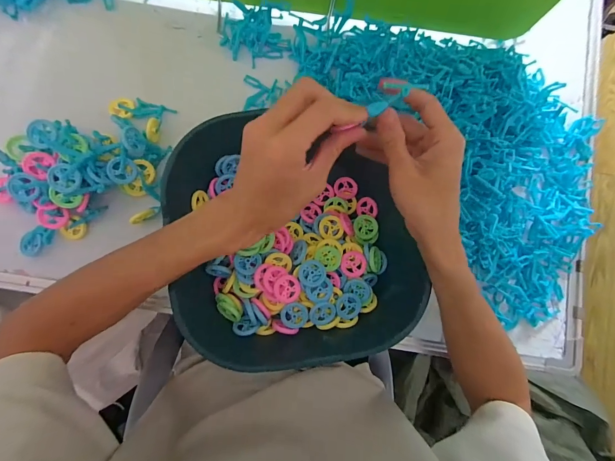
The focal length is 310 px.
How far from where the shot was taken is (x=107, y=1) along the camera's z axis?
0.404 meters

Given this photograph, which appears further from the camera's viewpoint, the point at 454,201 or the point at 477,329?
the point at 477,329

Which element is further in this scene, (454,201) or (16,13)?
(16,13)

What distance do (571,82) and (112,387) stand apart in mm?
836

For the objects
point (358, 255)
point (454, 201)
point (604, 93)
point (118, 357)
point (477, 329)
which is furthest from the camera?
point (604, 93)

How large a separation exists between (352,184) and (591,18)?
0.448 metres

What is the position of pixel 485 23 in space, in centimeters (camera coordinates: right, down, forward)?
(27.2, -31.6, 48.1)

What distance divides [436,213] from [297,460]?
0.342m

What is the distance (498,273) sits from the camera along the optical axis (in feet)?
1.322

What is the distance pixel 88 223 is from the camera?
1.216 ft

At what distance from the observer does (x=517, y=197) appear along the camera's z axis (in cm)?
41.4

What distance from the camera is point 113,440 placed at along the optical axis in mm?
290

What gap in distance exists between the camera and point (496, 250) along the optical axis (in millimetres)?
398

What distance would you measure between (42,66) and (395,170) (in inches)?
18.09

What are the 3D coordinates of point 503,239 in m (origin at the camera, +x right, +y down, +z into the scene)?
(0.248, 0.011, 0.398)

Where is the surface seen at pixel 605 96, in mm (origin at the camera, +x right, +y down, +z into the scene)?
(942, -423, 996)

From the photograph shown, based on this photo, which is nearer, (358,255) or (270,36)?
(358,255)

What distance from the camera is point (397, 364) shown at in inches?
28.01

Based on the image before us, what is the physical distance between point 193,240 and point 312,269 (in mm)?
131

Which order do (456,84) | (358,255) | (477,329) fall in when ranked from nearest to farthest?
(477,329)
(358,255)
(456,84)

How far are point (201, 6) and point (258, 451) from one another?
581 mm

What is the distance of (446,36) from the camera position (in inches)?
17.08

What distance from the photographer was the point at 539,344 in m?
0.411
